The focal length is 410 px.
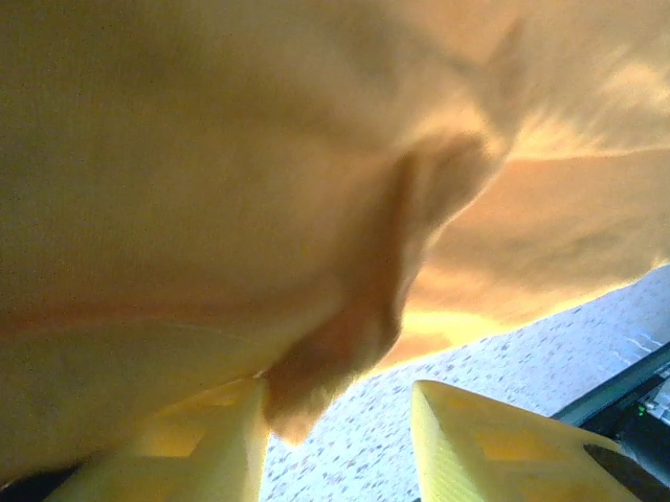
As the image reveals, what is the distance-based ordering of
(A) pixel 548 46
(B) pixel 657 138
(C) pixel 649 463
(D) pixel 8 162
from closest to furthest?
(D) pixel 8 162 < (A) pixel 548 46 < (B) pixel 657 138 < (C) pixel 649 463

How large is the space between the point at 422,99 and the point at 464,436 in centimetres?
6.3

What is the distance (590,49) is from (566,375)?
0.226 metres

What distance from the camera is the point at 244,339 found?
9.0 centimetres

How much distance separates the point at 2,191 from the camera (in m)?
0.060

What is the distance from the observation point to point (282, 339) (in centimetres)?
9.6

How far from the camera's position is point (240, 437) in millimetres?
70

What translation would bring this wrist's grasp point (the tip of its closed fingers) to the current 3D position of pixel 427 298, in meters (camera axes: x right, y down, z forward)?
(0.026, -0.020, 0.026)

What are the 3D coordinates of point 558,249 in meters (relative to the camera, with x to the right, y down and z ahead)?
(0.088, 0.000, 0.160)

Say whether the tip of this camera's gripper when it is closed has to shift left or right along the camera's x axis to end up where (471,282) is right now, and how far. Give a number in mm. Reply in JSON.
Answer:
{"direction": "right", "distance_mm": 41}

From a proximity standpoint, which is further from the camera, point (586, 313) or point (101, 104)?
point (586, 313)

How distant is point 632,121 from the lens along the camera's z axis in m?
0.149

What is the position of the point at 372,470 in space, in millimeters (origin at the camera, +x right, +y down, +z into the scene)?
(16, 93, 172)

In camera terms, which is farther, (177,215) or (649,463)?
(649,463)

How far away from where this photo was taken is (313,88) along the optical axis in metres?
0.074

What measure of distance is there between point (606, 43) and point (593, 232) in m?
0.086

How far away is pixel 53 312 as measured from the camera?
0.071 metres

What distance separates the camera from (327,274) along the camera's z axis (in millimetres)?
98

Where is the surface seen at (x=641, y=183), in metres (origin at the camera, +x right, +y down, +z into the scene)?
(0.145, -0.032, 0.191)

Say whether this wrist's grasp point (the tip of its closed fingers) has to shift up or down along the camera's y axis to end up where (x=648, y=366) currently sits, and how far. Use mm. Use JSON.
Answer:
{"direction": "down", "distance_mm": 81}

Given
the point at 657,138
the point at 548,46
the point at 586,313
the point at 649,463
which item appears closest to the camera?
the point at 548,46

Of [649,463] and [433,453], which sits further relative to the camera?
[649,463]

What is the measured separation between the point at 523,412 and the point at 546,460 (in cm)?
1.3

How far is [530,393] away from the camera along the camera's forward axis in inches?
9.59

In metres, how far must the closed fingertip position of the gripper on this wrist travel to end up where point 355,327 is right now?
0.017
